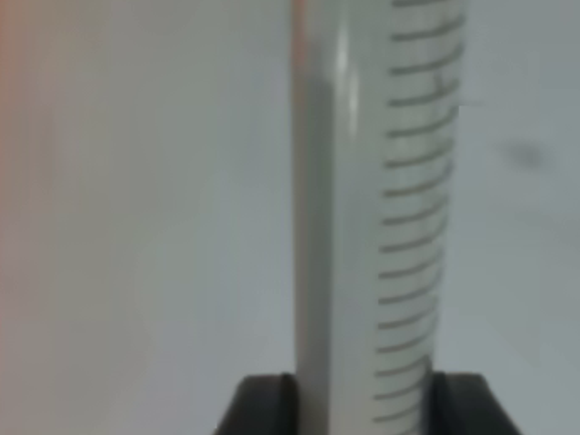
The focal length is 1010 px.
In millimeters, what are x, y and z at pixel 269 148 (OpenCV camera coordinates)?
(-5, -18, 257)

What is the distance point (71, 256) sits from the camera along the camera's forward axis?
0.276 meters

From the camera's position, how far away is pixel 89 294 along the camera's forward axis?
0.909 ft

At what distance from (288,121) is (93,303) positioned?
0.075m

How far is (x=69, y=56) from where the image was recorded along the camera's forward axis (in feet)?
0.861

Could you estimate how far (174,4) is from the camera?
0.830 ft

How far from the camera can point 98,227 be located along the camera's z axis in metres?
0.272

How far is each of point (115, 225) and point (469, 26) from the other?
0.348 ft

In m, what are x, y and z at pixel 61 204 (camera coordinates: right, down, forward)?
(-0.061, -0.004, 0.273)

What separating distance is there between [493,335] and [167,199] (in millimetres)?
91

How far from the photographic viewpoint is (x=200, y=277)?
0.882 ft

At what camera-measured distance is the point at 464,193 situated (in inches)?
9.78

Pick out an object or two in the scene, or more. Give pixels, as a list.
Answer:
- test tube (375, 120)

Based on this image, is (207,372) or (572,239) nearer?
(572,239)

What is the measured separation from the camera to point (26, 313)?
0.927ft

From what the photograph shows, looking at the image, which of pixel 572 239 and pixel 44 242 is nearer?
pixel 572 239
